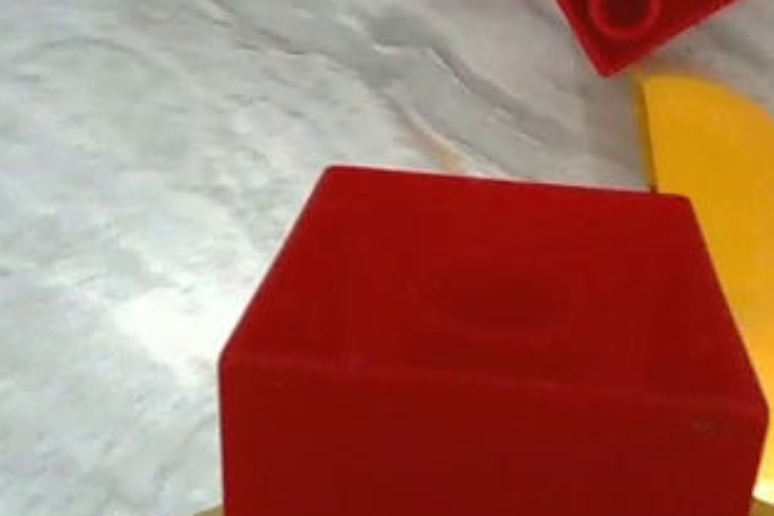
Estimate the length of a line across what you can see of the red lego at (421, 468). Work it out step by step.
Real size ~ 2.9 cm
Edges: (224, 468), (755, 468)
Apparent size = 755 - 224 = 531 px
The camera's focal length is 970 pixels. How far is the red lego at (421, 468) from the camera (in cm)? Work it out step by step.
Distance from the camera = focal length * real size / apparent size = 970 * 2.9 / 531 = 5.3 cm
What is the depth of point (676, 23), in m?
0.133
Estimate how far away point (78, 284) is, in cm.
17.4
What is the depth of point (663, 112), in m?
0.125
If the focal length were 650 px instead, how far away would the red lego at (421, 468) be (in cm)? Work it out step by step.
Distance from the camera = focal length * real size / apparent size = 650 * 2.9 / 531 = 3.5 cm
